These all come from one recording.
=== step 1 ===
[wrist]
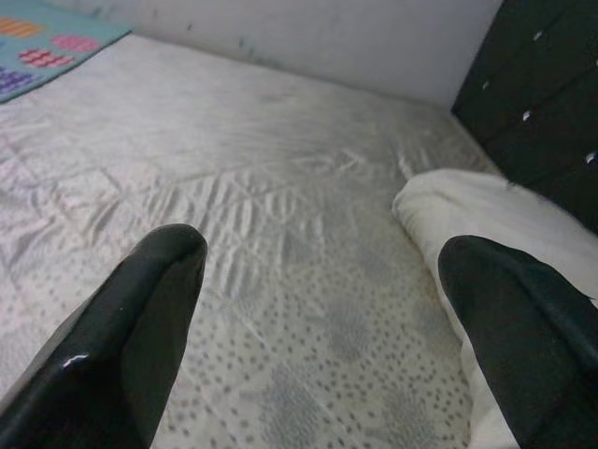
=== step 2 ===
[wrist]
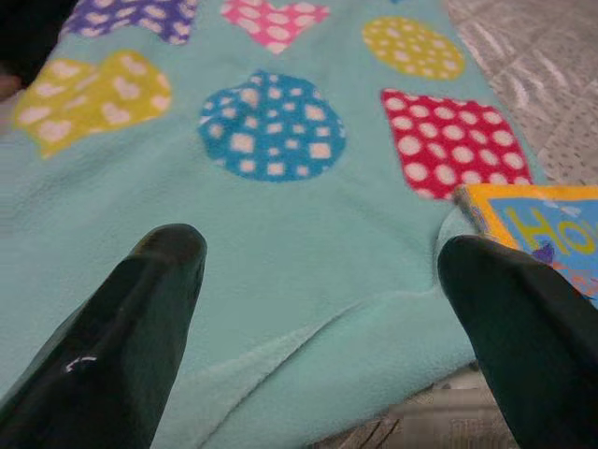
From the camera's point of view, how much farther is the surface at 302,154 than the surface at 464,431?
The surface at 302,154 is 93 millimetres farther back.

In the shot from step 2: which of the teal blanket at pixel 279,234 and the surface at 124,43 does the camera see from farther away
I think the surface at 124,43.

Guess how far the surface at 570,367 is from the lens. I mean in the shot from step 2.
Close to 59 millimetres.

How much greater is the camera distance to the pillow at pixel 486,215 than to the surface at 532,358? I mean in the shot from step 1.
It's 542 millimetres farther away.

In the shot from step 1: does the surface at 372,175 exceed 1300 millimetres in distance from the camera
nope

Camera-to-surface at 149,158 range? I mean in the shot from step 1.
The camera is 778 millimetres from the surface at 149,158.

